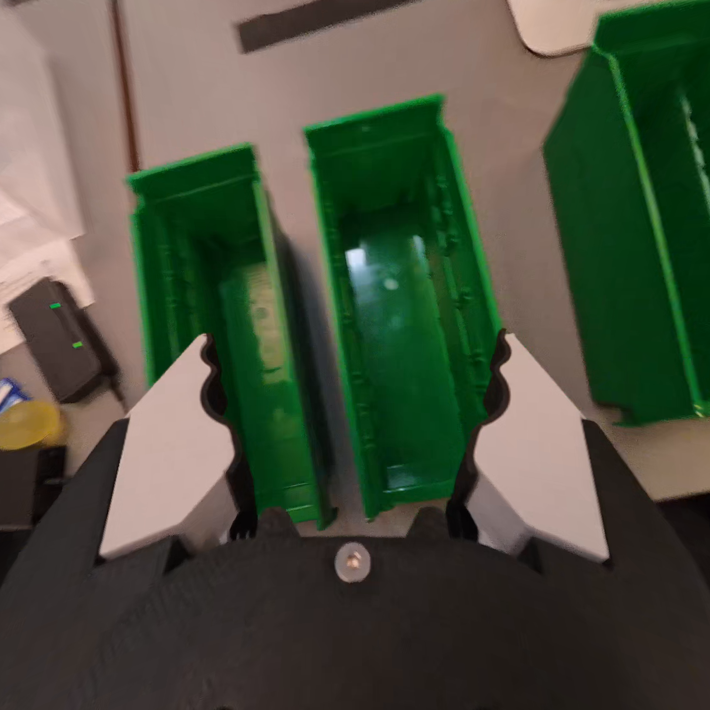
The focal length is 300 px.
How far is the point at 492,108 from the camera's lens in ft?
1.048

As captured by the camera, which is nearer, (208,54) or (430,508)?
(430,508)

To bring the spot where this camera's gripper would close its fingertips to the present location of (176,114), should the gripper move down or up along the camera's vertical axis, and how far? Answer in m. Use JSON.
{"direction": "up", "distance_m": 0.273}

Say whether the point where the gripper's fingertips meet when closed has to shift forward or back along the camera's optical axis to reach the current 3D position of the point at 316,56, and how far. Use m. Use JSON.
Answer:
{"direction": "forward", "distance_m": 0.197}

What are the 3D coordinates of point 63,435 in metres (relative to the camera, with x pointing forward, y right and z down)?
(0.313, -0.307, 0.085)

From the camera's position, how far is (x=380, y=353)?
0.297 meters

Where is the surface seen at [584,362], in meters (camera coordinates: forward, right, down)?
(0.278, 0.215, 0.007)

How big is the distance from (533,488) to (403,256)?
0.904 feet

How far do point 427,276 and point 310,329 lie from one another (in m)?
0.131

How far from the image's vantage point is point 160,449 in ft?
0.239

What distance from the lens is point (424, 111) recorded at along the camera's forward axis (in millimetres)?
219

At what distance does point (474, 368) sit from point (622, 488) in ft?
0.561

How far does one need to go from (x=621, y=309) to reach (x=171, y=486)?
0.297 metres

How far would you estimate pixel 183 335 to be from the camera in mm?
248

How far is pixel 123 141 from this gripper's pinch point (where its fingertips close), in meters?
0.419

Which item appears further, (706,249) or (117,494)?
(706,249)

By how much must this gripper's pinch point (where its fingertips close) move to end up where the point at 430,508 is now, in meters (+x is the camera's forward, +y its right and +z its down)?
(-0.092, 0.015, 0.046)

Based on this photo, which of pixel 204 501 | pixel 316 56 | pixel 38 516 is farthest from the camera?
pixel 316 56

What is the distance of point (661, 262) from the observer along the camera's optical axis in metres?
0.186

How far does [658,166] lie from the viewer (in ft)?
0.890

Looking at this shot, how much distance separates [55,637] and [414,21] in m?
0.532

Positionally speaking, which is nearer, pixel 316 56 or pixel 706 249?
pixel 706 249

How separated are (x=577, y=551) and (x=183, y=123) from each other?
49.6 cm

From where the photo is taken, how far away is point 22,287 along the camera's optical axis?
0.340 metres

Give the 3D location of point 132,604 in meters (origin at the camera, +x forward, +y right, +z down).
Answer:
(0.047, -0.035, 0.039)

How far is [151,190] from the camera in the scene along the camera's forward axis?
9.48 inches

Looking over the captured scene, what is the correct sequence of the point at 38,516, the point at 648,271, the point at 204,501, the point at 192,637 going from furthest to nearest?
the point at 38,516, the point at 648,271, the point at 204,501, the point at 192,637
